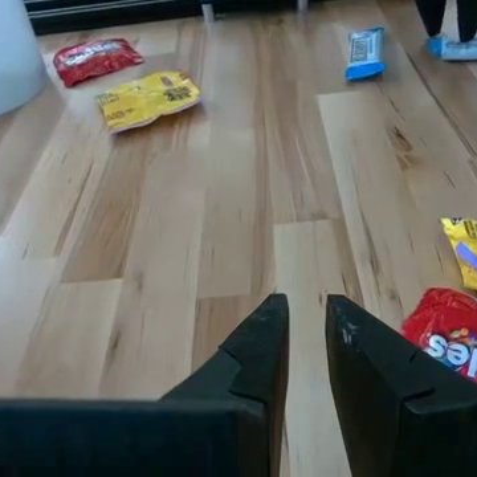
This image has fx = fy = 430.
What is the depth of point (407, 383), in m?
0.063
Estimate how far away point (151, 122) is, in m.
0.353
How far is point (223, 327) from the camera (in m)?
0.219
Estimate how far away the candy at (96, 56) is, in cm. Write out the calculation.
Actual size ≈ 7.4 cm
Edge pixels: (57, 70), (129, 46)
Size in pixels = √((129 − 57)² + (70 − 46)²) = 76 px
Distance from the camera = focal length × actual size ÷ size in pixels = 430 × 7.4 ÷ 76 = 41.9 cm
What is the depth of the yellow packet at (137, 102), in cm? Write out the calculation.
Actual size ≈ 8.1 cm
Edge pixels: (103, 115), (193, 83)
Size in pixels = √((193 − 103)² + (115 − 83)²) = 96 px
Distance from the camera = focal length × actual size ÷ size in pixels = 430 × 8.1 ÷ 96 = 36.3 cm
